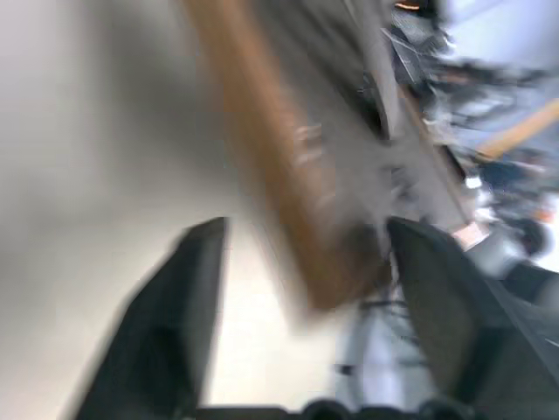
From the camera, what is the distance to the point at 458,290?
7.6cm

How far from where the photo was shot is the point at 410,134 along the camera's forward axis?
0.593 ft

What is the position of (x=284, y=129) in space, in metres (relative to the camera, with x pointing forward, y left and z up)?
(0.109, -0.001, 0.026)

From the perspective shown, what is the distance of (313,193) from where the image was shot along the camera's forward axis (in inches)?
4.03

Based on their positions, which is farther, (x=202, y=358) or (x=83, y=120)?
(x=83, y=120)

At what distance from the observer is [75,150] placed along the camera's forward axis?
0.14 meters

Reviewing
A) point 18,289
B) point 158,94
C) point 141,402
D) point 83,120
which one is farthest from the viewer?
point 158,94

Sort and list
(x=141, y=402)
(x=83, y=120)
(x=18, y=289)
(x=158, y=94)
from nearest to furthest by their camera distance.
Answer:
(x=141, y=402) < (x=18, y=289) < (x=83, y=120) < (x=158, y=94)

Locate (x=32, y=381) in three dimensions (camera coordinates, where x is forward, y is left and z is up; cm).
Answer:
(10.7, 7.8, -5.4)

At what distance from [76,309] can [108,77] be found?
0.11 m

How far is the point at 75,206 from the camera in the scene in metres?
0.13

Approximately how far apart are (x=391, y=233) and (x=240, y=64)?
0.08 m

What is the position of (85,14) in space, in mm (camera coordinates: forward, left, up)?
(163, 93, 95)

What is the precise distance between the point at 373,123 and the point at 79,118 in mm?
127

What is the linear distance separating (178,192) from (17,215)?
7.4 centimetres

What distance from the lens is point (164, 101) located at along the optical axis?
0.620 ft

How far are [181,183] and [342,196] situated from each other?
103mm

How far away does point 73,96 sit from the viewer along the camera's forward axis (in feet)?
0.48

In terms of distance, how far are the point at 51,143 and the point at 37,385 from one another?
0.09 meters

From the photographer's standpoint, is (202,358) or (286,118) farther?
(286,118)

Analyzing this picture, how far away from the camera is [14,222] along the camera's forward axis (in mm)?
116

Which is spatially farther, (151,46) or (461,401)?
(151,46)

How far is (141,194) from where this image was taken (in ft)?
0.53
